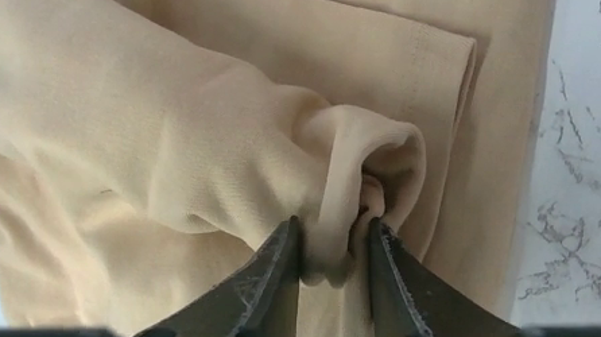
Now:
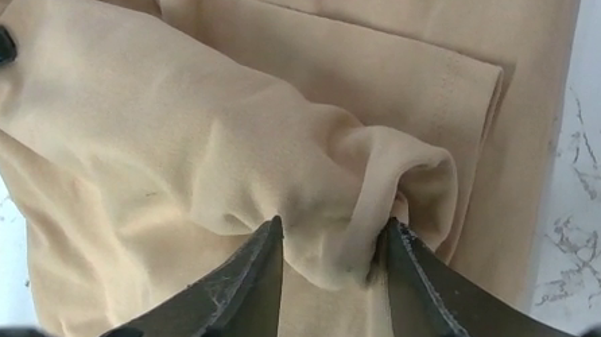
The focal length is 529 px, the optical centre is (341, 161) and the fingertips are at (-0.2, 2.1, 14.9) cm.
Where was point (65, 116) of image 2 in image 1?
[8, 108]
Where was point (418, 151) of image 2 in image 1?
[383, 129]
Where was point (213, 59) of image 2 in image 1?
[167, 42]
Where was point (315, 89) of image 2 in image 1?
[281, 70]
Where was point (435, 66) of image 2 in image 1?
[404, 41]
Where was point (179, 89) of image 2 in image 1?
[130, 77]
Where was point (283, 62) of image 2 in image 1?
[245, 42]
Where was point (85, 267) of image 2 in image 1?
[52, 264]
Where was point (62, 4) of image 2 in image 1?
out of view
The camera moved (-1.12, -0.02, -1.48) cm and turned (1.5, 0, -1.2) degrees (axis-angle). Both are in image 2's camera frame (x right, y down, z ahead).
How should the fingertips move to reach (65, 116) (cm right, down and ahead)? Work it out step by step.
In image 1: (8, 108)
Lens distortion: small
Without the rotation = (8, 108) rotated by (-1.5, 0, 1.2) degrees = (10, 115)
Parallax in x = 10 − 65 = -55 px
Pixels from centre = 10 − 341 = -331 px
Depth = (focal length × move right − pixels from centre × move ahead) / parallax = (529 × (-1.12) − (-331) × (-1.48)) / (-55) = (-592.48 − 489.88) / (-55) = -1082.36 / (-55) = 19.7 cm
Right of the camera = (x − centre x) × depth / focal length = (65 − 341) × 19.7 / 529 = -10.3 cm
Down from the camera = (y − centre y) × depth / focal length = (116 − 161) × 19.7 / 529 = -1.7 cm
Offset = (right, down, depth) − fingertips = (-10.3, -1.7, 19.7) − (-0.2, 2.1, 14.9) = (-10.1, -3.8, 4.8) cm
Between the fingers? no
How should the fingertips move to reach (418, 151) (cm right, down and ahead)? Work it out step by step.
In image 1: (383, 129)
Lens distortion: small
Without the rotation = (383, 129) rotated by (-1.5, 0, 1.2) degrees = (383, 144)
Parallax in x = 383 − 418 = -35 px
Pixels from centre = 383 − 341 = 42 px
Depth = (focal length × move right − pixels from centre × move ahead) / parallax = (529 × (-1.12) − 42 × (-1.48)) / (-35) = (-592.48 − (-62.16)) / (-35) = -530.32 / (-35) = 15.2 cm
Right of the camera = (x − centre x) × depth / focal length = (418 − 341) × 15.2 / 529 = 2.2 cm
Down from the camera = (y − centre y) × depth / focal length = (151 − 161) × 15.2 / 529 = -0.3 cm
Offset = (right, down, depth) − fingertips = (2.2, -0.3, 15.2) − (-0.2, 2.1, 14.9) = (2.4, -2.4, 0.3) cm
Between the fingers? no
